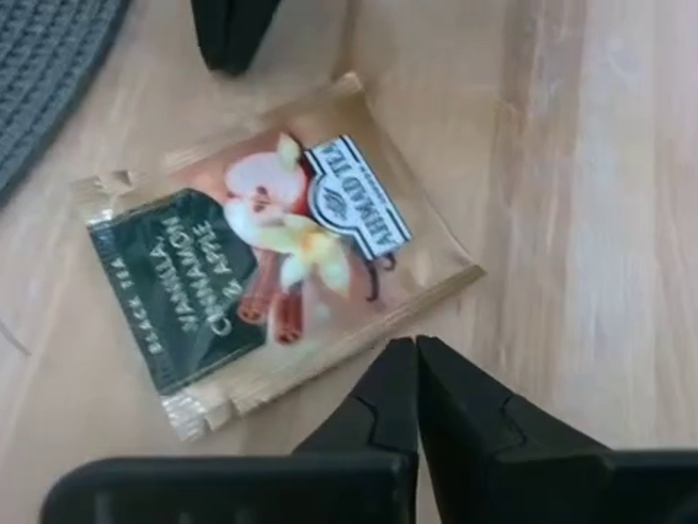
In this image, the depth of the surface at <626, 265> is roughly 10.8 cm.
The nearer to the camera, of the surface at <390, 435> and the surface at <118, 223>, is the surface at <390, 435>.
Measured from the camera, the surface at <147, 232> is 10.5 cm away.
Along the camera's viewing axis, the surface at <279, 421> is 9.8 cm out.
